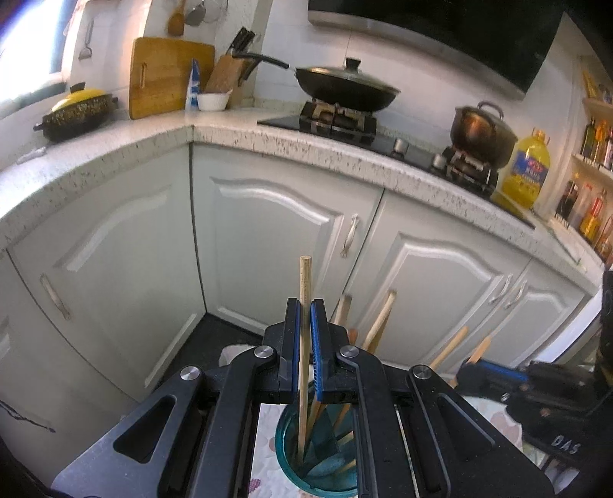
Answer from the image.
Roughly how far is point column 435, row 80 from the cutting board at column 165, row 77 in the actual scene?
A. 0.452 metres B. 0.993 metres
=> B.
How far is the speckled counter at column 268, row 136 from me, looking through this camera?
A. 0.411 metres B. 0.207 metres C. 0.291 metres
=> A.
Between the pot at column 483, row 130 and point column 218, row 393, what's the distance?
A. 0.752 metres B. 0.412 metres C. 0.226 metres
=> A.
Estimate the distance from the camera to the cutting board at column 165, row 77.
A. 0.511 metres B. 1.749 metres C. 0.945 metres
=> A.
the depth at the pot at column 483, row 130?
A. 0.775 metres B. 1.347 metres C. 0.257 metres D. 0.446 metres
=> D.
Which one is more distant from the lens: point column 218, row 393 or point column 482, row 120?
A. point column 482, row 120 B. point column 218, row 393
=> A.
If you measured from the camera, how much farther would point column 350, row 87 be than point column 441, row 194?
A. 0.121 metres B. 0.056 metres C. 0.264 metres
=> A.
